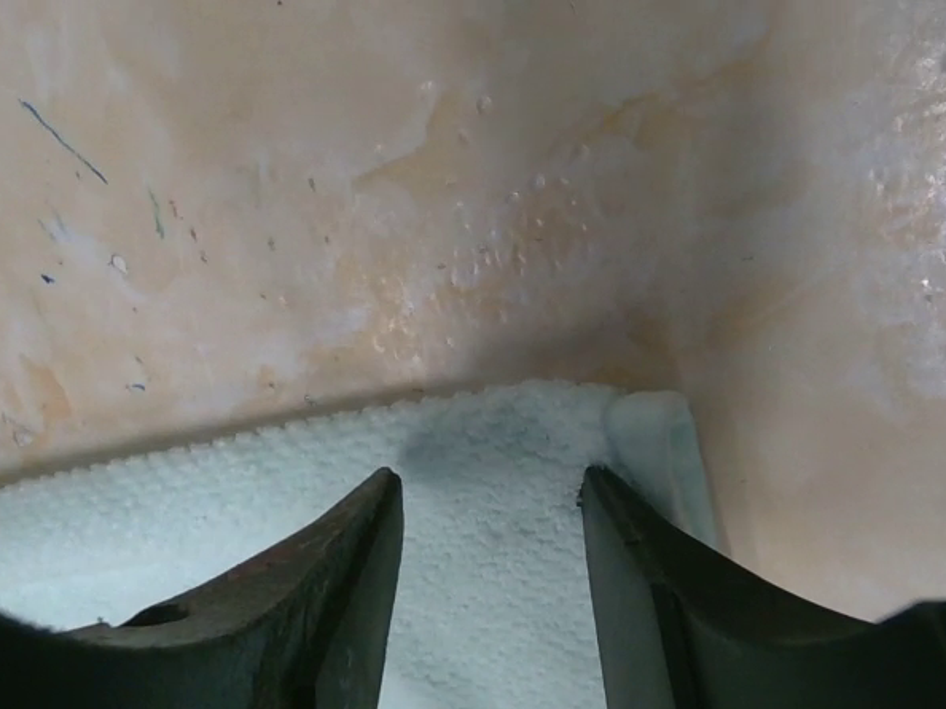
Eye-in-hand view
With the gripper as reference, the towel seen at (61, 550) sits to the left.
